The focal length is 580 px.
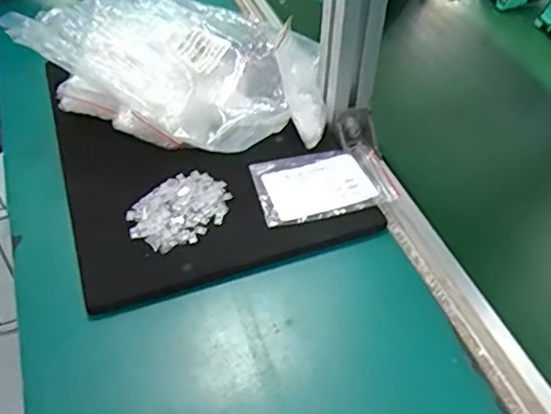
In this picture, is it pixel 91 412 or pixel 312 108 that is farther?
pixel 312 108

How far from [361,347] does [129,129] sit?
0.960 ft

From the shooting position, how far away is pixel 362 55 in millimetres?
521

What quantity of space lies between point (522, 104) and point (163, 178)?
0.431 m

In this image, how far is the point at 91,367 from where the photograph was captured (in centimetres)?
41.4

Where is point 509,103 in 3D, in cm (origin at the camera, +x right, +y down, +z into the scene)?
(28.2, -12.4, 69.9)

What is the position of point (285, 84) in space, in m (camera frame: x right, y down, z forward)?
(0.010, -0.114, 0.545)

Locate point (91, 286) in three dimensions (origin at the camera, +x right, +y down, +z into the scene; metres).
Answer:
(-0.141, 0.061, 0.451)

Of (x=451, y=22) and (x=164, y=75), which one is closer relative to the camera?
(x=164, y=75)

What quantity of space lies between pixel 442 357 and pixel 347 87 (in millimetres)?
256

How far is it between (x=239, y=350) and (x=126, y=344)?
0.272 ft

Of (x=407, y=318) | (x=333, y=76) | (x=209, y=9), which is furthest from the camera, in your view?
(x=209, y=9)

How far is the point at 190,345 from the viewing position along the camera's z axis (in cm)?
41.6

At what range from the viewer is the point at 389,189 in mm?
521

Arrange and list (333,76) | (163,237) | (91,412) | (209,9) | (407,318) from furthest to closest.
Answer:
(209,9) → (333,76) → (163,237) → (407,318) → (91,412)

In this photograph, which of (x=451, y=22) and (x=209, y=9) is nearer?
(x=209, y=9)

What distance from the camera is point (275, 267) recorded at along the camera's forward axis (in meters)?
0.465

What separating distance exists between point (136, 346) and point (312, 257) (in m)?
0.151

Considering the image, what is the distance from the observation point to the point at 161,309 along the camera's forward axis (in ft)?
1.445

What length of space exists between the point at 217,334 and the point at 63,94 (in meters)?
0.294

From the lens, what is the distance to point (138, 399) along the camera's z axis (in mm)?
398

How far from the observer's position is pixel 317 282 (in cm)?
45.2

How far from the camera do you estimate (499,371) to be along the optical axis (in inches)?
16.20
